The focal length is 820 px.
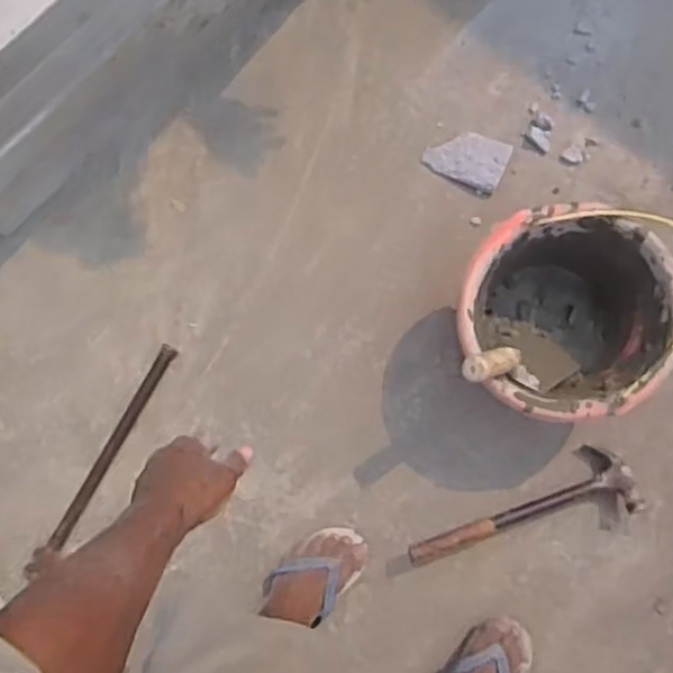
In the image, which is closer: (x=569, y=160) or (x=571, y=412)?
(x=571, y=412)

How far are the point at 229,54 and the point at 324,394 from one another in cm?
57.4

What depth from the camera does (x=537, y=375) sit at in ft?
4.059

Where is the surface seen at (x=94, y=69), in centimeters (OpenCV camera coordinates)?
(-33.5, -37.1, 112.8)

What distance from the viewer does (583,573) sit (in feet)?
4.150

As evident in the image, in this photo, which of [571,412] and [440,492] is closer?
[571,412]

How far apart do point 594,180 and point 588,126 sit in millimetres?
89

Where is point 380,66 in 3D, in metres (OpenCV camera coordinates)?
(0.071, -0.439, 1.329)

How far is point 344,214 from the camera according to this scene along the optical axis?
1.315 m

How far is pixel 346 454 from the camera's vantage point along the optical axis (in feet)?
4.273

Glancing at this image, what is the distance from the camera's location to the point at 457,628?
127.6 centimetres

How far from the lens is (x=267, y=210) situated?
132.4 centimetres

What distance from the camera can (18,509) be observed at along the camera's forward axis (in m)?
1.303

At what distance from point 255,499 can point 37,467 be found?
1.163ft

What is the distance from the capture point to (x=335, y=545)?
1257 millimetres

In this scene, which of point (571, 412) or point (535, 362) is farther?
point (535, 362)

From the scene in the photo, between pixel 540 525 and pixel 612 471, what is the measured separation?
137 millimetres

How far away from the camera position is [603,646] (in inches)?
49.41

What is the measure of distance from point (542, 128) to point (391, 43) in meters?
0.280

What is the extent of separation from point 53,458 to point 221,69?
2.258 feet

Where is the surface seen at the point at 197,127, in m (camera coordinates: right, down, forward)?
(-0.227, -0.340, 1.327)
